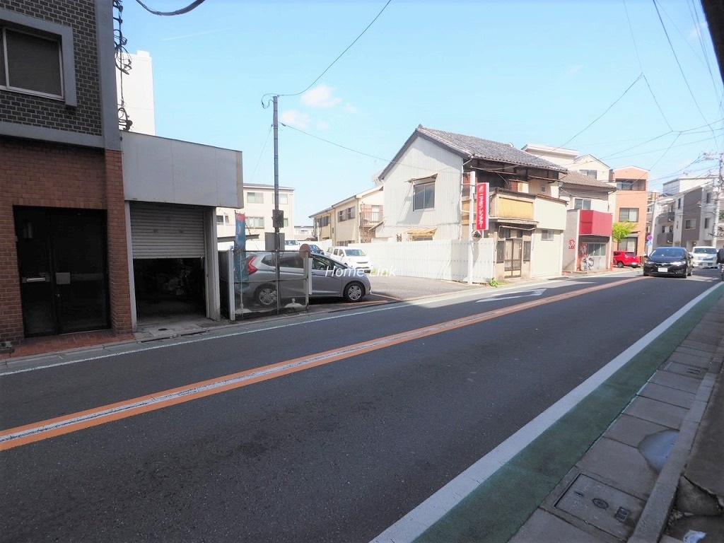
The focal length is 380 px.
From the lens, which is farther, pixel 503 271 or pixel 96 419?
pixel 503 271

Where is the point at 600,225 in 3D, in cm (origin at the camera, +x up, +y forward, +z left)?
(342, 2791, -1763)

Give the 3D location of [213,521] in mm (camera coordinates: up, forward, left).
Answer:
(-1604, 2424, 951)

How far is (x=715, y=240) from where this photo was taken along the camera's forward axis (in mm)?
40562

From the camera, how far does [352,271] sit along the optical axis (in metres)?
12.0

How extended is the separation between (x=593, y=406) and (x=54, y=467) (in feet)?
16.7

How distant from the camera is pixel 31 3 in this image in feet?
22.5

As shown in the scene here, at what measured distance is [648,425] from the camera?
12.2 feet

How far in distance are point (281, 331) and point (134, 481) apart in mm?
4980

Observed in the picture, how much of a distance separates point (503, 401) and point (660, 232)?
224 feet

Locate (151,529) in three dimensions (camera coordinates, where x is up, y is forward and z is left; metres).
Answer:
(-1.61, 2.35, 1.31)

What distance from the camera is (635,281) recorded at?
17.9m

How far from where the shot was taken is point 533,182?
22953mm

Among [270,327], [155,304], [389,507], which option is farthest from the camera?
[155,304]

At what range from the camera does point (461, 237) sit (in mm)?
20375

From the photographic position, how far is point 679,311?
976 cm

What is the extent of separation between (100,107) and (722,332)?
13222mm

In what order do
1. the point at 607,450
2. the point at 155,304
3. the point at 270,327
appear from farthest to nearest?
the point at 155,304 > the point at 270,327 > the point at 607,450

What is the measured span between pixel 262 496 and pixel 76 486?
1415 mm

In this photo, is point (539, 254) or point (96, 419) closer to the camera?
point (96, 419)

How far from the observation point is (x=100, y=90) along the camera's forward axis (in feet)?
24.8

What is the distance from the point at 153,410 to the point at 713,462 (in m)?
5.08

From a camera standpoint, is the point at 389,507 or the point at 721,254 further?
the point at 721,254
